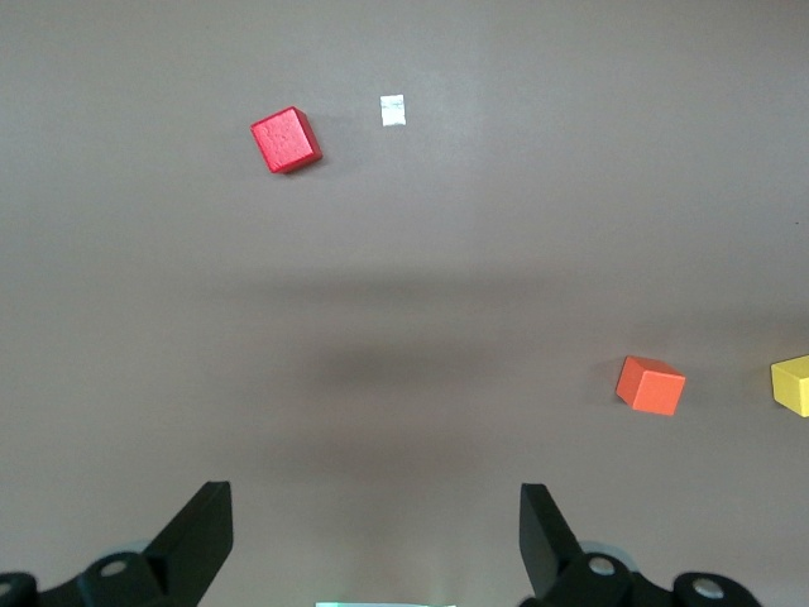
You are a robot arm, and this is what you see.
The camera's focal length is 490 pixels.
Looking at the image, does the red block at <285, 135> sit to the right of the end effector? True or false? False
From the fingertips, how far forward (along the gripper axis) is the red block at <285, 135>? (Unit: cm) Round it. 33 cm
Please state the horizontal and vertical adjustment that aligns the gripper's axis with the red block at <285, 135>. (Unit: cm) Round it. 11 cm left / 20 cm up
